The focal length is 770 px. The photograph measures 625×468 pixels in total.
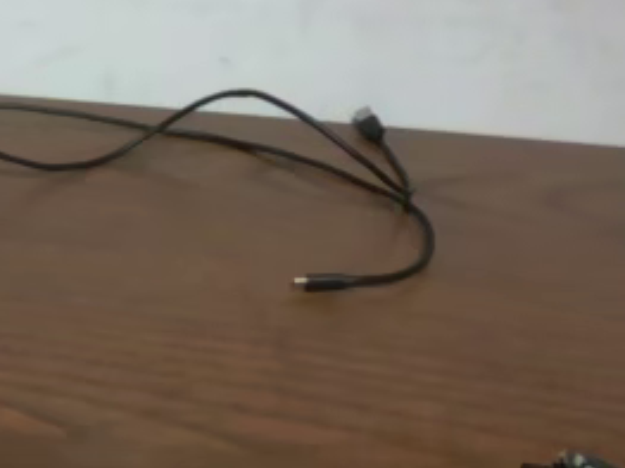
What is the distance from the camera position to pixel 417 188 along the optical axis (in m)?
0.551

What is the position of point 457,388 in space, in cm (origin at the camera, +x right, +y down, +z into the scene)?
(6.5, 7.2, 38.1)

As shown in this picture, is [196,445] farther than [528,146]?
No

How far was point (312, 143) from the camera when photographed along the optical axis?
23.19 inches

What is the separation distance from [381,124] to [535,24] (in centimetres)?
13.2

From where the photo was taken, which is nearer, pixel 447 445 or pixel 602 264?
pixel 447 445

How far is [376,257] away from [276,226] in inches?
2.46

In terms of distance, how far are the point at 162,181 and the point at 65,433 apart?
228 millimetres

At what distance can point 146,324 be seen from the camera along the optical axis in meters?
0.376

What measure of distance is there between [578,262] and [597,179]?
0.131 m

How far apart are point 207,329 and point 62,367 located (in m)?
0.076

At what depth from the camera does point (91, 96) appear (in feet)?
1.953

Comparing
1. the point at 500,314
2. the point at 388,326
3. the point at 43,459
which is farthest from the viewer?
the point at 500,314

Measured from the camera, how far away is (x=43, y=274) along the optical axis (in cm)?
39.4

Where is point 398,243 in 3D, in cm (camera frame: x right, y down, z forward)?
(4.9, 0.6, 48.4)

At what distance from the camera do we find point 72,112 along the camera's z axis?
0.570 m

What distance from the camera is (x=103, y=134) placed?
0.547m

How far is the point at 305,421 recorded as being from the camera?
1.122 feet

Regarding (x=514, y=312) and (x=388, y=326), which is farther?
(x=514, y=312)

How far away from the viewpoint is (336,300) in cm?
42.4

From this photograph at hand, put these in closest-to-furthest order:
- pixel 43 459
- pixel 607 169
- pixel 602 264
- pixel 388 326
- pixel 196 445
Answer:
1. pixel 43 459
2. pixel 196 445
3. pixel 388 326
4. pixel 602 264
5. pixel 607 169

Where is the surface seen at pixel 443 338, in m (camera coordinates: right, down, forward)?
(0.064, 0.053, 0.412)

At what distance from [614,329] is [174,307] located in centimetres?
23.5
